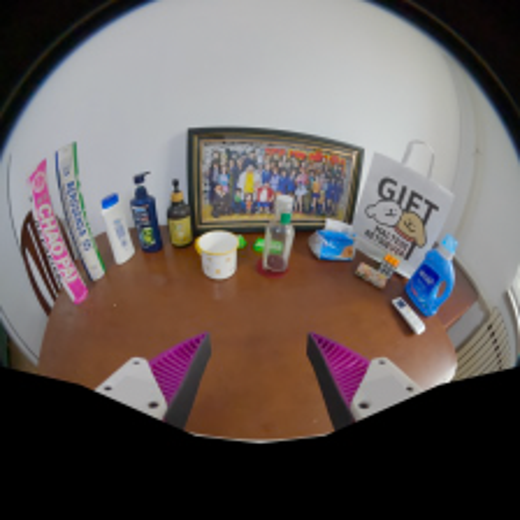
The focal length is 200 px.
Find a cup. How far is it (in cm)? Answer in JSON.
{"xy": [219, 254], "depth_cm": 44.0}
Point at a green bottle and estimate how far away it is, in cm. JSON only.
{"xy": [179, 214], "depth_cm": 51.6}
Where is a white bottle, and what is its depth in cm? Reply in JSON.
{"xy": [117, 230], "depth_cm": 44.5}
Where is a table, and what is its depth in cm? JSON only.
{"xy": [256, 349], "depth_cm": 36.1}
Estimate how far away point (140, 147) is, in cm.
49.3
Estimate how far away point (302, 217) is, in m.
0.697
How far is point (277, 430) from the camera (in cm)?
23.6
